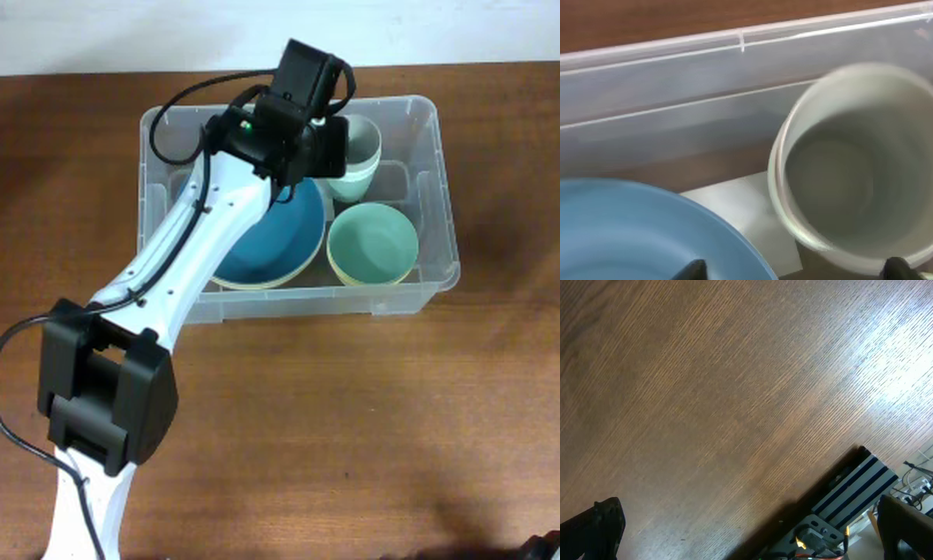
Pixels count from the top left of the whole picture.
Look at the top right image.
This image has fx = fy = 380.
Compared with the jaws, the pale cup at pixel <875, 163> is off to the right.
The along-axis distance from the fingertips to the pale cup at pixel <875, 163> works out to 6.6in.
